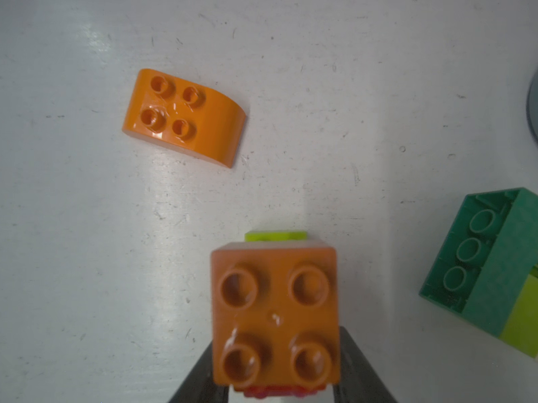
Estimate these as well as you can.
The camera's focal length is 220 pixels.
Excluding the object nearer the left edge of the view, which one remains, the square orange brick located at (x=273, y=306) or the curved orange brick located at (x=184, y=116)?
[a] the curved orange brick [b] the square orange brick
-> [b] the square orange brick
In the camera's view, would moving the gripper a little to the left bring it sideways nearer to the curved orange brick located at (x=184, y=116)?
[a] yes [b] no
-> [a] yes
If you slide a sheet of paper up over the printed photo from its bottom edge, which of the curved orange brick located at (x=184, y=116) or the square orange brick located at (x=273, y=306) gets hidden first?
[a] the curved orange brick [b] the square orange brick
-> [b] the square orange brick
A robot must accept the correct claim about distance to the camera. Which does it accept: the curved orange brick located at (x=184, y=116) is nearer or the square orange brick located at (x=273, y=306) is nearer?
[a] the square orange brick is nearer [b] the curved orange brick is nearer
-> [a] the square orange brick is nearer
